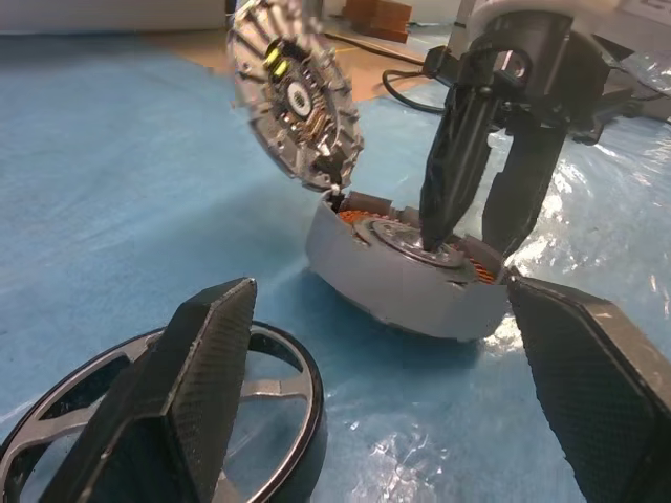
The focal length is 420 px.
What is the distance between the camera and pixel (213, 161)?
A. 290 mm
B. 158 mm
A
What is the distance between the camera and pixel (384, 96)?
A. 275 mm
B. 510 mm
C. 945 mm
B
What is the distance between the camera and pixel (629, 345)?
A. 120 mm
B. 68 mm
B
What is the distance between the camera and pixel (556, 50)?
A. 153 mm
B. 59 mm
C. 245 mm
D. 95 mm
A
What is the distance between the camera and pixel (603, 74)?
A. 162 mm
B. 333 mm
A
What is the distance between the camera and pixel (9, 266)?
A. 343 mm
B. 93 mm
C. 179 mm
C
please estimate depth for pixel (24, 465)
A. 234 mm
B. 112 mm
B
